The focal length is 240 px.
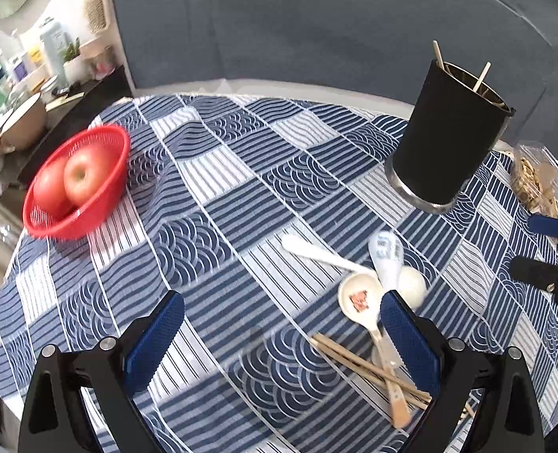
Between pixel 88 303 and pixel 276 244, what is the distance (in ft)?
0.694

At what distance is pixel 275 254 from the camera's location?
23.0cm

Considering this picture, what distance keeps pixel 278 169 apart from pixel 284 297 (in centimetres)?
15.5

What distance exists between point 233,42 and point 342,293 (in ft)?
1.462

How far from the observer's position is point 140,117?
1.141ft

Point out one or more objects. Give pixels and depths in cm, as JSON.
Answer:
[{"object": "spoons", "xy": [380, 280], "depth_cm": 20.2}, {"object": "red basket", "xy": [105, 205], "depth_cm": 21.8}]

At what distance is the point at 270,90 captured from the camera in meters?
0.432

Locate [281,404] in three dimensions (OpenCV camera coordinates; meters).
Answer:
(0.001, 0.143, 0.158)

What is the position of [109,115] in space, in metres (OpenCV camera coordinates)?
(-0.327, -0.212, 0.350)

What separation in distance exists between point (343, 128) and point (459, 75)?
19.8 cm

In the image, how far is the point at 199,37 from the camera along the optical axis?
0.340 meters

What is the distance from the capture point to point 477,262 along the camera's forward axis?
0.736ft

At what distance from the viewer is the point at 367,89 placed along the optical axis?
1.301ft

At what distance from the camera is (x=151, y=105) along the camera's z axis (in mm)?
367

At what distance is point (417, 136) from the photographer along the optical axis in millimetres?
226

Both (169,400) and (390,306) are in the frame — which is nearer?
(390,306)

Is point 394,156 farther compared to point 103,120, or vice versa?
point 103,120

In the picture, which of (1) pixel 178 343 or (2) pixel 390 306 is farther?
(1) pixel 178 343
